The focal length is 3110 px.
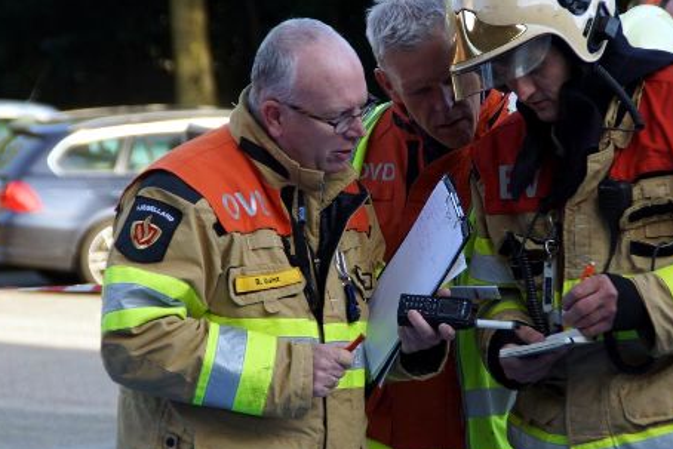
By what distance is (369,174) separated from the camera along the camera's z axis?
7.78 metres

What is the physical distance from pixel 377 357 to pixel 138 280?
763 millimetres

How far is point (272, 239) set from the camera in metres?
6.16

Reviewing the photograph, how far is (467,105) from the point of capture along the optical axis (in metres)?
7.55

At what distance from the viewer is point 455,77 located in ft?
20.9

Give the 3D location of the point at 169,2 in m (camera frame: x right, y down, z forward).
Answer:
(-2.44, -3.25, 45.53)

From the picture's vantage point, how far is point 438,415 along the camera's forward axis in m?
7.59

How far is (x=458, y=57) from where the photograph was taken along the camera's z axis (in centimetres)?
634

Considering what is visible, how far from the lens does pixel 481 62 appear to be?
243 inches

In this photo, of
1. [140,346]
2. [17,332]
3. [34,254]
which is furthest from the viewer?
[34,254]

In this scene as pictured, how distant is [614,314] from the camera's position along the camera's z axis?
5.79 metres

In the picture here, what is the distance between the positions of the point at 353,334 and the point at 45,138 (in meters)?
19.8

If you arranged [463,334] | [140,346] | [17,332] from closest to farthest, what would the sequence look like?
[140,346], [463,334], [17,332]

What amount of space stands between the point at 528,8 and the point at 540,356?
687 mm

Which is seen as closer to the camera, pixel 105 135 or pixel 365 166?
pixel 365 166

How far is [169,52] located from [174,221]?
46.3 m

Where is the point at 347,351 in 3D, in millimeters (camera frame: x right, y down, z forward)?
(22, 252, 6144)

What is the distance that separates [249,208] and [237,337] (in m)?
0.29

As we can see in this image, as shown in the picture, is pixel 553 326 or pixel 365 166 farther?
pixel 365 166

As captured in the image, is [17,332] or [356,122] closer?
[356,122]

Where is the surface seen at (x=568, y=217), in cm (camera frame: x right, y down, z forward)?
(46, -1, 613)

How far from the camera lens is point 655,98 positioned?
607 cm

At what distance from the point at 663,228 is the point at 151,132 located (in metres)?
20.7
